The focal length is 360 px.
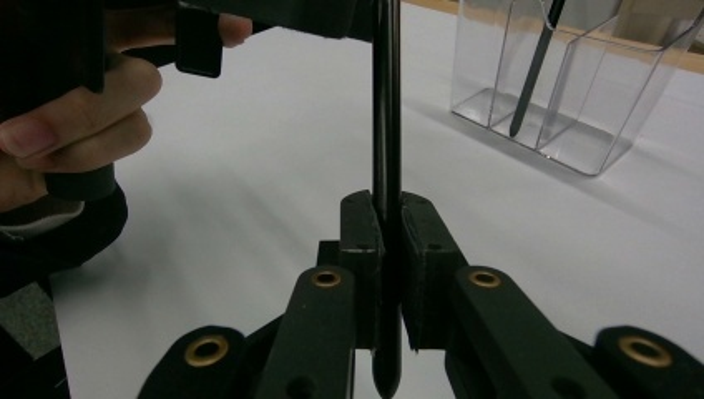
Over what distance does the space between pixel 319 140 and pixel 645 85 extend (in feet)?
0.708

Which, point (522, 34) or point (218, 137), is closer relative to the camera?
point (522, 34)

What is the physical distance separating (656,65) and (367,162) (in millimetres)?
176

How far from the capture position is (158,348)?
0.185 m

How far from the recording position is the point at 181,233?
0.793ft

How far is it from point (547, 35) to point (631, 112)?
6.5cm

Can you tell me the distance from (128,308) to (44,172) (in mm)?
88

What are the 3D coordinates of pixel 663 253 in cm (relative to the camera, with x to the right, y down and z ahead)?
(17.1, 3.0, 19.6)

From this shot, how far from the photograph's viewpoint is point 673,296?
17.9 cm

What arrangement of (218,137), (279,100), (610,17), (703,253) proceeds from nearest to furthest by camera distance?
(703,253), (610,17), (218,137), (279,100)

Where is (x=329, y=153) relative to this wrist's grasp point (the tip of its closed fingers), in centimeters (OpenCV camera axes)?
(-2.6, -4.3, 17.6)

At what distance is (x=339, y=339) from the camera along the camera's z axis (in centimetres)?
5.3

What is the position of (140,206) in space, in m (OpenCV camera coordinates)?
(-0.155, 0.006, 0.265)

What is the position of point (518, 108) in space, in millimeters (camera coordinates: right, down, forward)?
(119, -64, 256)

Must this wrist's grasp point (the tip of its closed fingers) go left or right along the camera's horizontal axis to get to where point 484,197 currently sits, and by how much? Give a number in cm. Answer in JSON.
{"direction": "right", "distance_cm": 7.9}

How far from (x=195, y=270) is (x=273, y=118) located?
167 mm

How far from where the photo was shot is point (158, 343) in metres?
0.187

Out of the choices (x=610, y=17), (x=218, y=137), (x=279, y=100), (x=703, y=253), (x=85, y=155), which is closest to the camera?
(x=85, y=155)

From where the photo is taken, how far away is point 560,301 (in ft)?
0.599

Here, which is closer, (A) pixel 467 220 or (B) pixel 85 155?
(B) pixel 85 155

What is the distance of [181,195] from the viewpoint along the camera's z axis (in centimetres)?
26.9

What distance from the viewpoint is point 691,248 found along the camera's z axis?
0.196 meters

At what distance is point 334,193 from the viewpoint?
0.256m

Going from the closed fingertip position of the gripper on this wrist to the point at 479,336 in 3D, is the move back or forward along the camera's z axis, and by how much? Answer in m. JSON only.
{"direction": "back", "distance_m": 0.055}

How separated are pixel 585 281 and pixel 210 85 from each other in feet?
1.271

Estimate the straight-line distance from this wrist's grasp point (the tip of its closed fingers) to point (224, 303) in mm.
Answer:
129

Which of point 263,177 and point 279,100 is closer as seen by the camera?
point 263,177
